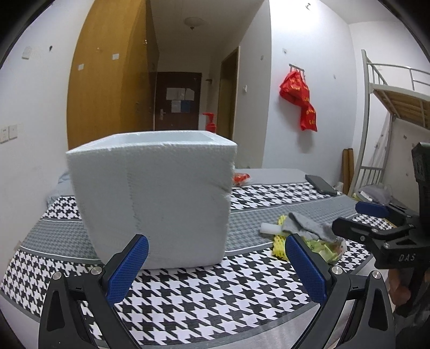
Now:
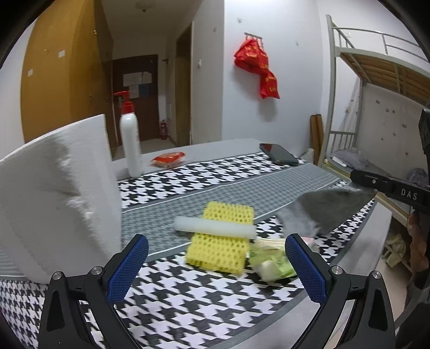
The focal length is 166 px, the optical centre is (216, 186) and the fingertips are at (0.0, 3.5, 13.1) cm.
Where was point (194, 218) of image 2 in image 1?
[274, 226]
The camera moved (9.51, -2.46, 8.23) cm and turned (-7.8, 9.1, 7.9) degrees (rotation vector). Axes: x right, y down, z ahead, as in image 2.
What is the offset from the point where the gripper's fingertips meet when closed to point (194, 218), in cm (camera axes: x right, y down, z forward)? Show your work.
Match in image 1: (274, 226)
Lens distortion: too large to triangulate
Depth ~ 21.2 cm
Right of the camera = (x - centre x) * depth / focal length = (194 - 216) * 21.2 / 166 = -2.8 cm
Down from the camera = (y - centre y) * depth / focal length = (218 - 186) * 21.2 / 166 = 4.1 cm
Offset = (right, down, depth) - fingertips = (-2.8, 4.1, 21.2) - (0.0, 3.5, 13.1) = (-2.8, 0.6, 8.1) cm
If I closed now, would that point be between the fingertips? no
